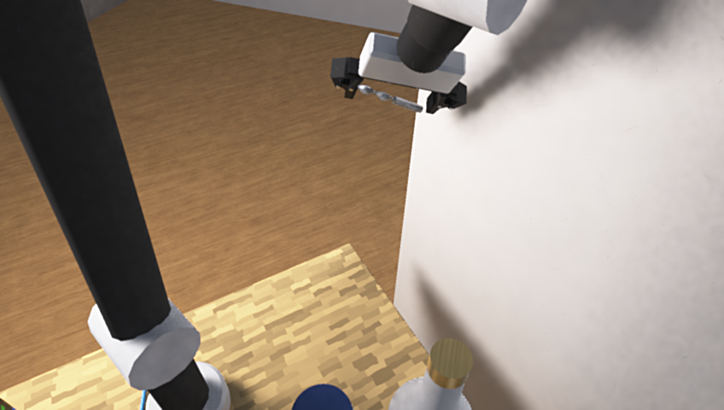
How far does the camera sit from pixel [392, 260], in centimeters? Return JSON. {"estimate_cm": 162.3}
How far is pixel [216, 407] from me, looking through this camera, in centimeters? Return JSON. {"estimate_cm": 55.8}
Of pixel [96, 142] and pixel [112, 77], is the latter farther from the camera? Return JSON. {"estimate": true}
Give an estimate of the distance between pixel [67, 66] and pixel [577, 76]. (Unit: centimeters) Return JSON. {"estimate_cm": 39.6}
